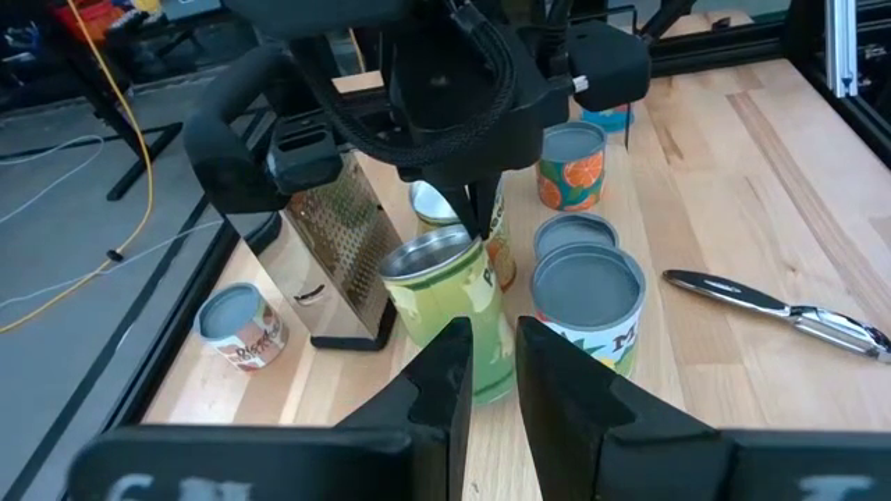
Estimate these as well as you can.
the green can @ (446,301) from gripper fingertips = 14.7 cm
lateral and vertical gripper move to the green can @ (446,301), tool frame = left: 1.2 cm; down: 5.7 cm
